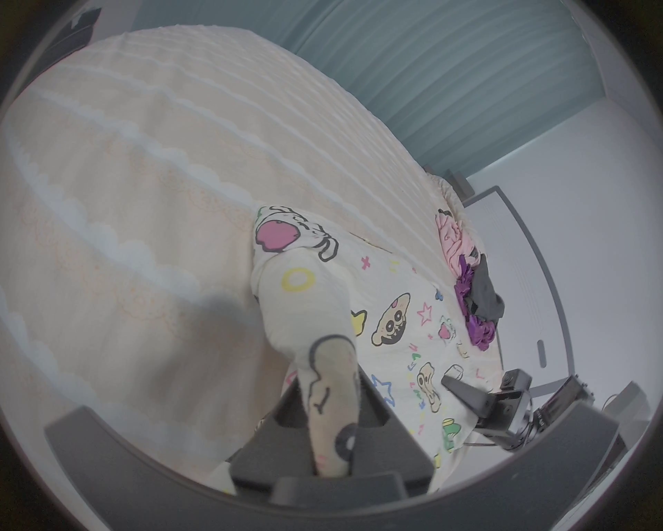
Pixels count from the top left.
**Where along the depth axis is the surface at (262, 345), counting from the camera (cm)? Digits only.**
9.5

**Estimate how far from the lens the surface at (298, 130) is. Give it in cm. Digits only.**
21.4

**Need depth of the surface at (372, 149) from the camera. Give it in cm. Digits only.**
41.1

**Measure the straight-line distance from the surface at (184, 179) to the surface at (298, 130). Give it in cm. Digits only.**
18.7

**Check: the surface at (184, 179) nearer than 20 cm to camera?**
yes

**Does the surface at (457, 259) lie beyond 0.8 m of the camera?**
no

